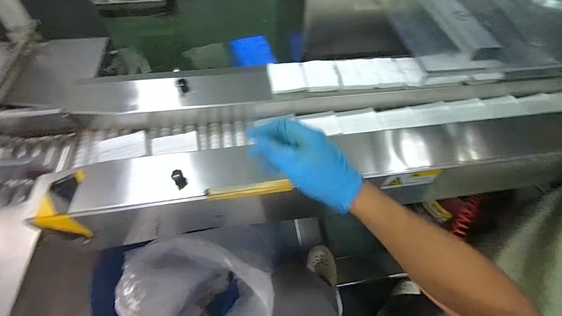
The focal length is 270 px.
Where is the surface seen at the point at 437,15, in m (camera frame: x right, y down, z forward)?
(0.194, -0.177, 0.330)

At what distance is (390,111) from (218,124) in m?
0.40

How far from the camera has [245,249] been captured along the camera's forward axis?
2.852ft

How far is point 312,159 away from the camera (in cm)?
34.0

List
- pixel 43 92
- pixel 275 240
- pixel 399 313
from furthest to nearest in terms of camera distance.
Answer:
pixel 399 313
pixel 275 240
pixel 43 92

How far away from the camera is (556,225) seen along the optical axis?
67.1cm

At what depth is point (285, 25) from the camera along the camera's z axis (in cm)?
101.9

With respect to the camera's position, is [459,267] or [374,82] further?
[374,82]

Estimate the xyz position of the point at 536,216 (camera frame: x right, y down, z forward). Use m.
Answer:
(0.691, 0.159, 0.718)

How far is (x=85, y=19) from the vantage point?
3.954 feet

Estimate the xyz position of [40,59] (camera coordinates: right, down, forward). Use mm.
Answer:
(-649, -266, 717)

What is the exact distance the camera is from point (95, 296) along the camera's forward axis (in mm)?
727

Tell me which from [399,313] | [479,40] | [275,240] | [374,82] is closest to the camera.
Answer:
[479,40]

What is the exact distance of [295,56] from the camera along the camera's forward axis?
41.38 inches

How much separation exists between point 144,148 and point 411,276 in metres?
0.52

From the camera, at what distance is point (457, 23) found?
12.48 inches

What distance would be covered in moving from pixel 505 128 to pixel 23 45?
4.390 ft

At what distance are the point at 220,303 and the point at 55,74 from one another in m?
0.86

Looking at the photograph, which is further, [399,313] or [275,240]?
[399,313]

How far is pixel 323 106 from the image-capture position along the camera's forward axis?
1.975 ft

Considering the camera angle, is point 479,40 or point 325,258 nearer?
point 479,40

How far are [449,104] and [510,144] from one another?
346mm

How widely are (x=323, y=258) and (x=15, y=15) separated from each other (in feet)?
3.89
